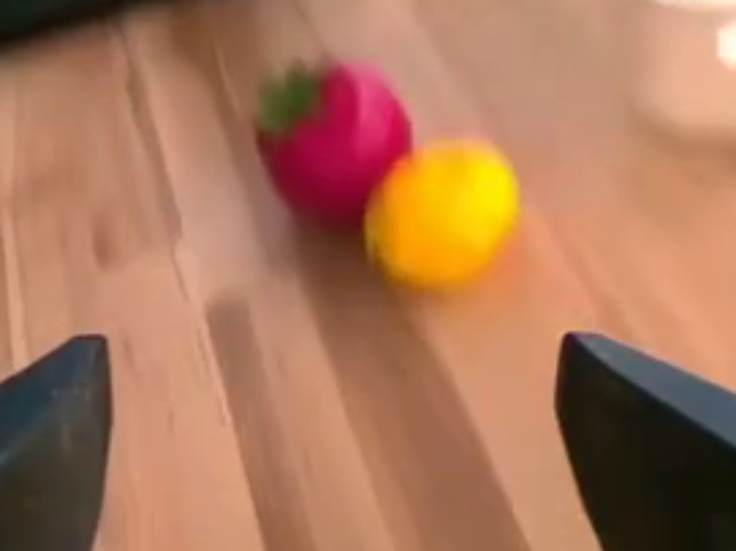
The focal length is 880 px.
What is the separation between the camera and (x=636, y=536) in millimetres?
94

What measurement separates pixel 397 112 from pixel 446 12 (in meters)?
0.130

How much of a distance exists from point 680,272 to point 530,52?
5.64 inches

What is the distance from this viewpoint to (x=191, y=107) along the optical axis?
457 mm

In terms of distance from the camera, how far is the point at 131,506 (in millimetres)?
334

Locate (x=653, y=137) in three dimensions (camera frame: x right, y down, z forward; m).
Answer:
(0.126, -0.063, 0.406)

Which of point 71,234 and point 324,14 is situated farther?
point 324,14

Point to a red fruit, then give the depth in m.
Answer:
(332,139), 0.355 m

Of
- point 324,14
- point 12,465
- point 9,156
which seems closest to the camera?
point 12,465

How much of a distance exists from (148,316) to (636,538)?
1.033 feet

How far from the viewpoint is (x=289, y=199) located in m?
0.372

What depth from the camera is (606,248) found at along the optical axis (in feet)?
1.236

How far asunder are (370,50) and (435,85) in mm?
46

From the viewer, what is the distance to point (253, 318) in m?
0.376

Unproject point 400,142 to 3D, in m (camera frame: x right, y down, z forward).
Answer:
(0.013, -0.056, 0.368)

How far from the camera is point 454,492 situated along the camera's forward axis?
32.5 centimetres

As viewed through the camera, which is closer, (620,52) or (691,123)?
(691,123)

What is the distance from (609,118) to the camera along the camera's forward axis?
0.416 metres
